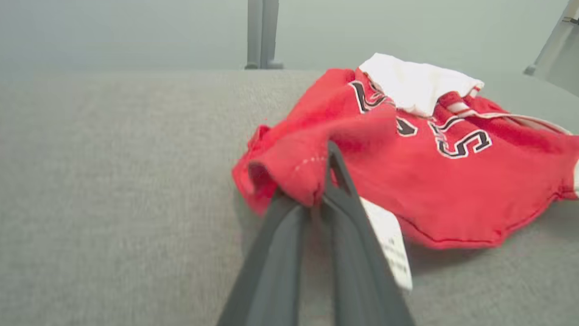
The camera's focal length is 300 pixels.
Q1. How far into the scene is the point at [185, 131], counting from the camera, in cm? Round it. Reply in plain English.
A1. Along the camera's viewing axis, the point at [185, 131] is 23 cm out.

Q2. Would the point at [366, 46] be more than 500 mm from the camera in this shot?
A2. Yes.

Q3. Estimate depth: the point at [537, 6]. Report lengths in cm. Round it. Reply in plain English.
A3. The camera is separated from the point at [537, 6] by 84 cm.

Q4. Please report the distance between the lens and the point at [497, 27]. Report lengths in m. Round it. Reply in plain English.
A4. From the viewpoint of this photo, the point at [497, 27] is 0.85 m away.

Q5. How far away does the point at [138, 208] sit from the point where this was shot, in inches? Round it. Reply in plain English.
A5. Seen from the camera, the point at [138, 208] lies at a depth of 7 in.

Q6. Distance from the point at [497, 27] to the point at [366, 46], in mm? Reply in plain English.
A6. The point at [497, 27] lies at a distance from the point at [366, 46] of about 455 mm.

